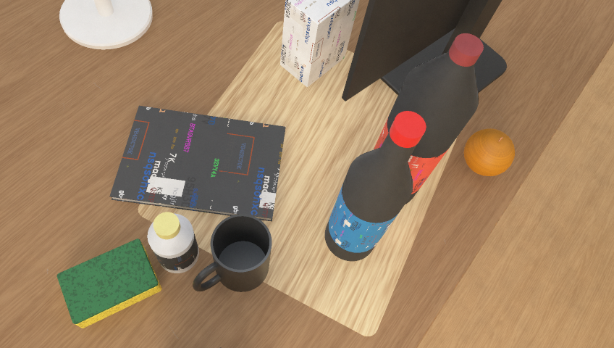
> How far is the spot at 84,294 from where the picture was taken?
0.602 metres
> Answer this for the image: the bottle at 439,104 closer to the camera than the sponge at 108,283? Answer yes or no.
Yes
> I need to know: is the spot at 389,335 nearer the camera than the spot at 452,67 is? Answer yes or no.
No
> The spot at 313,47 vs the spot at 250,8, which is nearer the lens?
The spot at 313,47
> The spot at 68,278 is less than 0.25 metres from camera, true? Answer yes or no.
No
